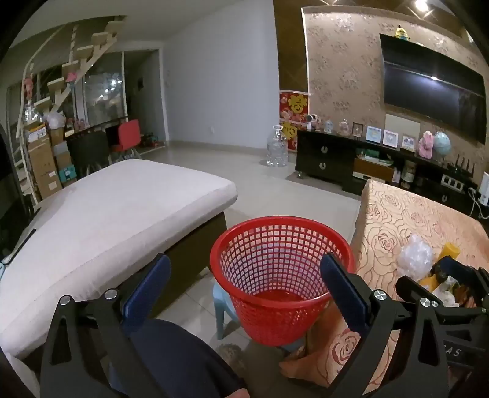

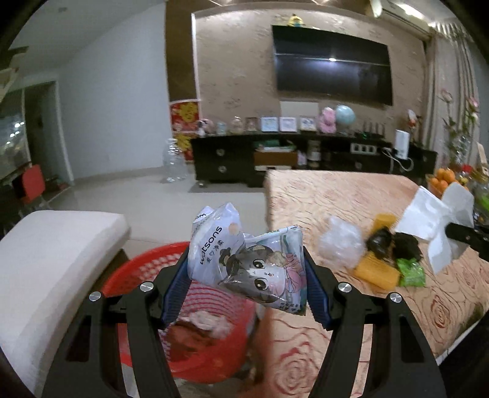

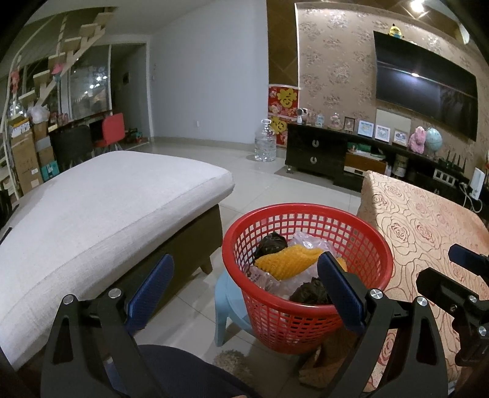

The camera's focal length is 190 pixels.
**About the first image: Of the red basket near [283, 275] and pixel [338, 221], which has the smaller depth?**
The red basket near [283, 275].

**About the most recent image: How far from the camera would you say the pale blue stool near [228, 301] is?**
12.8 in.

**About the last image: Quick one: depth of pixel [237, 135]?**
89.4 in.

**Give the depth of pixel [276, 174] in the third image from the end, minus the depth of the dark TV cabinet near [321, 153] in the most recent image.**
14.6 in.

